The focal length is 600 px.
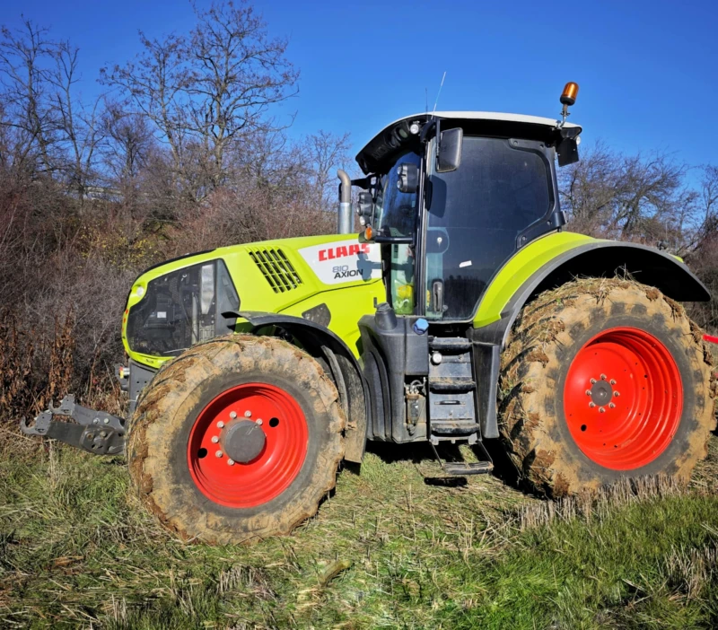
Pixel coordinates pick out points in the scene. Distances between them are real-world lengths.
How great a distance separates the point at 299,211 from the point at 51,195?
455cm

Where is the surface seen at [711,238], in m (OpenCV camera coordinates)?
(9.27, -2.02, 15.81)

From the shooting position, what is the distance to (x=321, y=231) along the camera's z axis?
11.5 meters

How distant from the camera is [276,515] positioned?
3529 mm

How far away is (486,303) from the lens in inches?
167

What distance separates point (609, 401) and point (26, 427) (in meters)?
3.97

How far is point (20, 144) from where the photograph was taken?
11.3 m

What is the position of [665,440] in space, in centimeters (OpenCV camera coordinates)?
(214, 88, 420)

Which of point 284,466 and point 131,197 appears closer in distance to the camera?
point 284,466

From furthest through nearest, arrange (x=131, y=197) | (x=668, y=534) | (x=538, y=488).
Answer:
(x=131, y=197) > (x=538, y=488) > (x=668, y=534)

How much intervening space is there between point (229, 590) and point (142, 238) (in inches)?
376

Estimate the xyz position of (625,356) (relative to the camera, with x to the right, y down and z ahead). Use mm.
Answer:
(1911, 300, 4316)

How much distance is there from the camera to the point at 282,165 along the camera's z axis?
571 inches

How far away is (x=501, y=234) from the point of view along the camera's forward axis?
171 inches

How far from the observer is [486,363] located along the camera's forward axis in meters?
4.02

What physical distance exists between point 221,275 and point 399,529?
206 cm

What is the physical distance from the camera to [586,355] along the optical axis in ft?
13.8

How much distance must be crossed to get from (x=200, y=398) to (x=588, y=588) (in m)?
2.19

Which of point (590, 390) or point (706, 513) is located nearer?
point (706, 513)

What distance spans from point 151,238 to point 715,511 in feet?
35.2

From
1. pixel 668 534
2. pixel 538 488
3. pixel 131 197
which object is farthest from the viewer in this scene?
pixel 131 197

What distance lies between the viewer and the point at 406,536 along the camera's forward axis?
353cm

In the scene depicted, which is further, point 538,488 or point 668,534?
point 538,488
